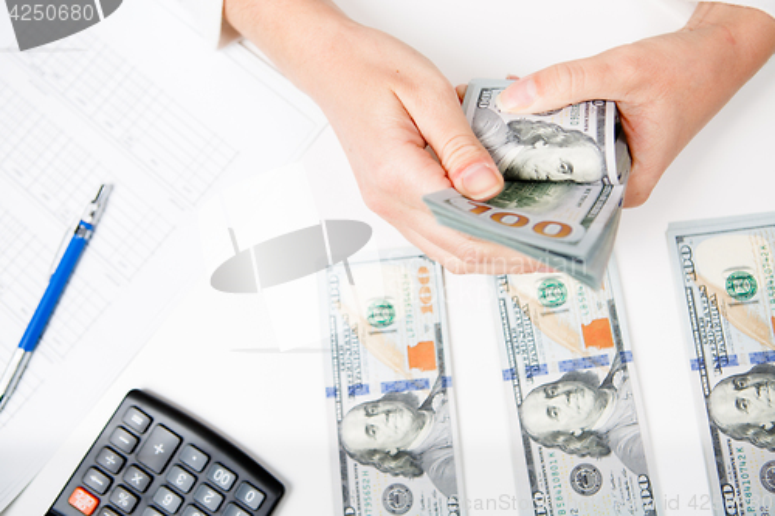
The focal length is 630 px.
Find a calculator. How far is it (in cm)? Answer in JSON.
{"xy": [165, 468], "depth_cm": 33.7}
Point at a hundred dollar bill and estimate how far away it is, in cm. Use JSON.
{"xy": [392, 388], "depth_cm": 35.6}
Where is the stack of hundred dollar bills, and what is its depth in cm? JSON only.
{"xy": [546, 182], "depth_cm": 31.9}
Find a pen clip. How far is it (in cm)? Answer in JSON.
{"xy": [84, 219], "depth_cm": 36.1}
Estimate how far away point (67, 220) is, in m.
0.367
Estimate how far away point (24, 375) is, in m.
0.349
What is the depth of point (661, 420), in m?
0.341
